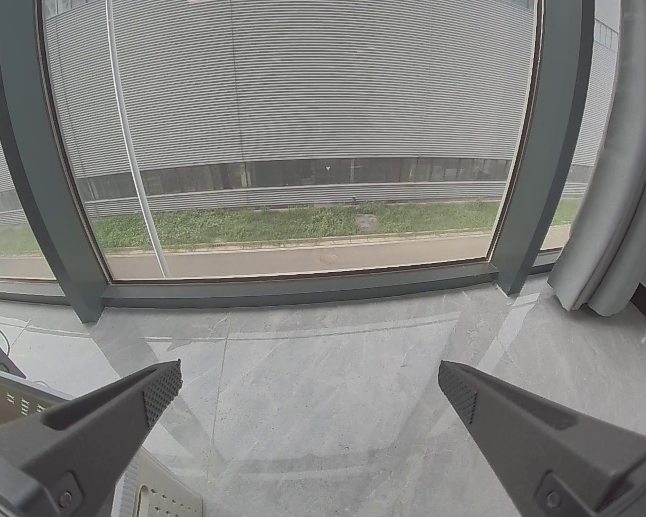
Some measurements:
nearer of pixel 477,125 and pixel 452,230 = pixel 477,125
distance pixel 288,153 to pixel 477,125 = 572 mm
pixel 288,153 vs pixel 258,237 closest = pixel 288,153
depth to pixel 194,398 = 611 mm
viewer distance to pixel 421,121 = 695 mm
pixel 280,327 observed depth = 817 mm
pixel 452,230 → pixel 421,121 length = 406 mm
